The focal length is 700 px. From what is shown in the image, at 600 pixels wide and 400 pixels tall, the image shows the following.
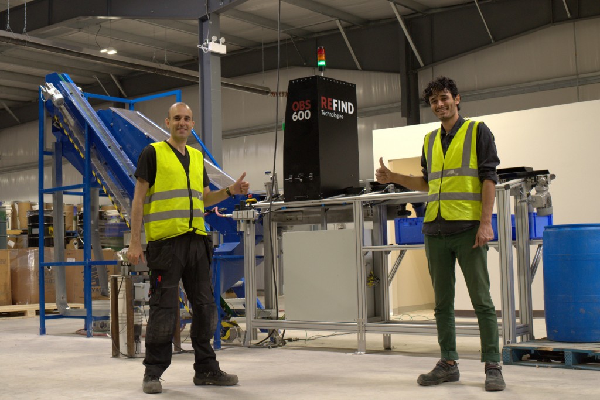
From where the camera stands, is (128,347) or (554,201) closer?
(128,347)

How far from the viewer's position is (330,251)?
591cm

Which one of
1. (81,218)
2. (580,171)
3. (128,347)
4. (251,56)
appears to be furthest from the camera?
(251,56)

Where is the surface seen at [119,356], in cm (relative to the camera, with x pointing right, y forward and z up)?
(-149, 575, -130)

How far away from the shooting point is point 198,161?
453 centimetres

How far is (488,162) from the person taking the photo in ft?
13.3

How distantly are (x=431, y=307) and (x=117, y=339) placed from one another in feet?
19.5

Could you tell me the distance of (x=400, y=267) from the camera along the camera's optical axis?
992 centimetres

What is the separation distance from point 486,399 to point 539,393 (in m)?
0.34

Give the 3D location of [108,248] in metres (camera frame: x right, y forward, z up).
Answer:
(-3.38, 12.27, -0.85)

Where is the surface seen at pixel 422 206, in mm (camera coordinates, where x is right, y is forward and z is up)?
(1065, 6070, -56)

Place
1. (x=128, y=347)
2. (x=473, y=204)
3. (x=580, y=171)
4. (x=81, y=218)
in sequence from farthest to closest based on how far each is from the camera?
(x=81, y=218), (x=580, y=171), (x=128, y=347), (x=473, y=204)

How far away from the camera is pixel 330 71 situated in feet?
53.3

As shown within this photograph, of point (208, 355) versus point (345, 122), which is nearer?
point (208, 355)

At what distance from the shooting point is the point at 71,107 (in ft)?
25.7

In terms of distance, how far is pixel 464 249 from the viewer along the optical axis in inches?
161

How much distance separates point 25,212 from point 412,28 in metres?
8.80

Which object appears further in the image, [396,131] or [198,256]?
[396,131]

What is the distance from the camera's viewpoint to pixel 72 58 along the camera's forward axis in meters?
17.8

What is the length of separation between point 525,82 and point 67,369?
10968mm

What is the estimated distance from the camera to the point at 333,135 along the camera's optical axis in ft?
20.0

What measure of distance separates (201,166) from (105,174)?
10.7 feet

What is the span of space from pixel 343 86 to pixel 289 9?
8.83 m
